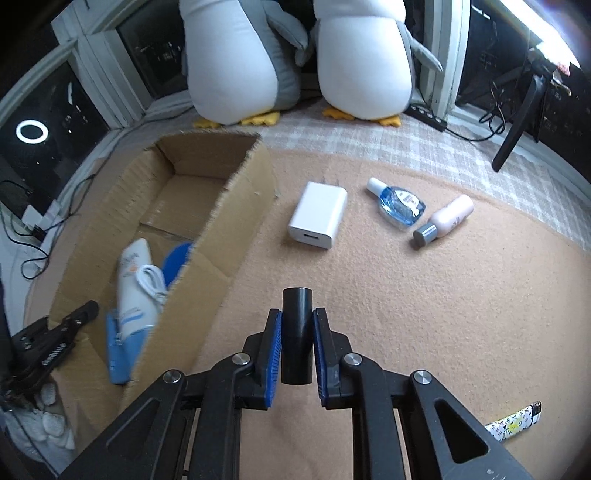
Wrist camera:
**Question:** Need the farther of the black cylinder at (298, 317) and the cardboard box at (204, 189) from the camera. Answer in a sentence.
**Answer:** Given the black cylinder at (298, 317) and the cardboard box at (204, 189), the farther one from the lens is the cardboard box.

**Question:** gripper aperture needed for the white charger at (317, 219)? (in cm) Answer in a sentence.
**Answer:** The span of the white charger at (317, 219) from edge to edge is 3.6 centimetres.

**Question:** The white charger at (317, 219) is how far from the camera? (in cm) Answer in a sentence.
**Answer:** The white charger at (317, 219) appears at a camera distance of 16.9 centimetres.

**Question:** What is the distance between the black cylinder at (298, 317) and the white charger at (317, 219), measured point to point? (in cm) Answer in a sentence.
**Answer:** The estimated distance from the white charger at (317, 219) to the black cylinder at (298, 317) is 8.2 centimetres.

